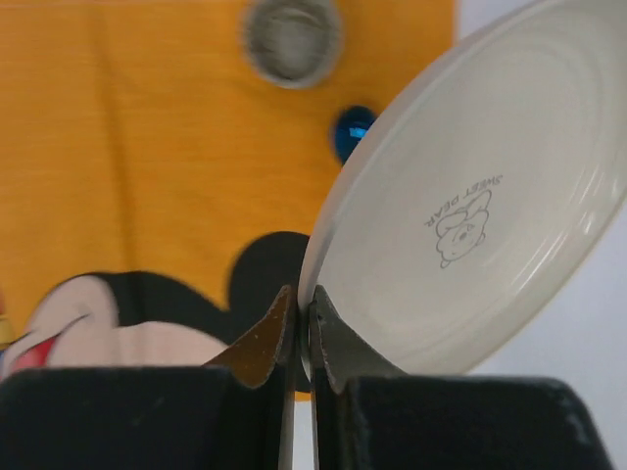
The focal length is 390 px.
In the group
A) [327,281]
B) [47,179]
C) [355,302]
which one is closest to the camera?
[327,281]

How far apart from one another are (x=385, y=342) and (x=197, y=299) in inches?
8.45

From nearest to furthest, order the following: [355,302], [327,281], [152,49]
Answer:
[327,281] < [355,302] < [152,49]

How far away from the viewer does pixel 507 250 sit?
0.693 feet

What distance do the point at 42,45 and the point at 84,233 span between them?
15.3 centimetres

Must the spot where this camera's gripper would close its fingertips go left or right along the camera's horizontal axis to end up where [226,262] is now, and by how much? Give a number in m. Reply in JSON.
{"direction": "left", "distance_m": 0.074}

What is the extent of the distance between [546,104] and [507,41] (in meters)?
0.049

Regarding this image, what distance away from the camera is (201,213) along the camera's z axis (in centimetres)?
33.5

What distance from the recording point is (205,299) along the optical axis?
0.355 metres

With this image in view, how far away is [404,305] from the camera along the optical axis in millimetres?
195

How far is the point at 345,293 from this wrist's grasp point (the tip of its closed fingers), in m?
0.020

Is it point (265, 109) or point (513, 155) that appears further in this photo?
point (265, 109)

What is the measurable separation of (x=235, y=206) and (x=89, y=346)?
0.200 metres

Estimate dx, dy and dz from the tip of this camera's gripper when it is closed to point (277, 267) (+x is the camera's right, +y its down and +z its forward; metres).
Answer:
(-0.029, 0.007, 0.199)

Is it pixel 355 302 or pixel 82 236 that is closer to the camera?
pixel 355 302

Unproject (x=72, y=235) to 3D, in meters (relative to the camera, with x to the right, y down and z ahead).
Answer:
(-0.213, -0.003, 0.338)

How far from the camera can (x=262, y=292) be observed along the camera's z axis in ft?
1.162

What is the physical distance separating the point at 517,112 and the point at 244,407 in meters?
0.162

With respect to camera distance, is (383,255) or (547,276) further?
(547,276)

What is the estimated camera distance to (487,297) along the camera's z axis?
221mm

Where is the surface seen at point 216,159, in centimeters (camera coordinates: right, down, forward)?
(-8.2, -6.7, 32.4)

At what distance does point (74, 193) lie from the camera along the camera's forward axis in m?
0.328

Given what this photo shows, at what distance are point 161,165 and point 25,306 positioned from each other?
190mm

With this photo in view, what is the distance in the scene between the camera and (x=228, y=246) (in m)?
0.343

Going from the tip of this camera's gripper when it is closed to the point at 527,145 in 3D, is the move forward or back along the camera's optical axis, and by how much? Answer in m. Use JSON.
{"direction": "forward", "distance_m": 0.022}

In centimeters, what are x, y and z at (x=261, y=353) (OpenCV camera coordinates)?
(-1.1, 2.5, 8.2)

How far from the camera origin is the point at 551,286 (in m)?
0.225
